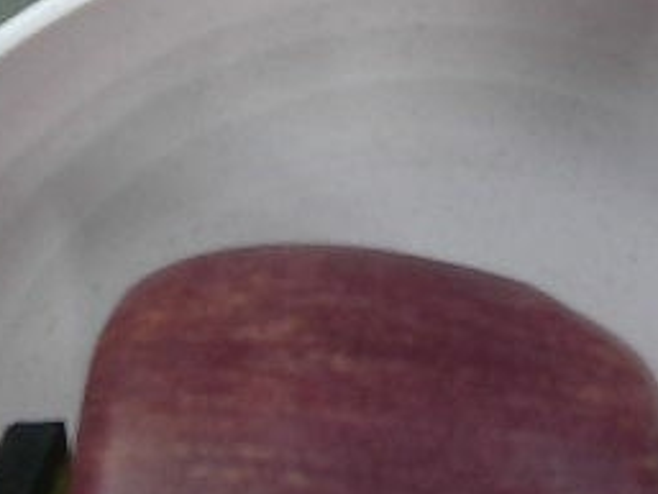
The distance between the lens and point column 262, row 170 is 17.2 centimetres.
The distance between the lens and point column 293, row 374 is 12.1 centimetres.
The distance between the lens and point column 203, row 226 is 17.5 centimetres.
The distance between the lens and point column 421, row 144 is 17.2 centimetres.
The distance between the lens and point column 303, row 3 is 15.4 centimetres.
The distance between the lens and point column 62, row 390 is 18.3 centimetres.
